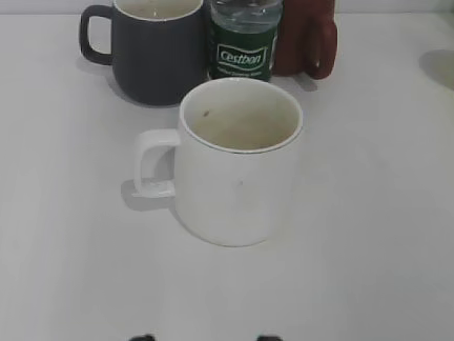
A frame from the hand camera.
Q: After an up-down flip of the picture, where would the white handle sit relative to the cup: right or left?
A: left
Q: If the robot shifts sideways to the camera's left, does it go toward or away from the white handle?
A: toward
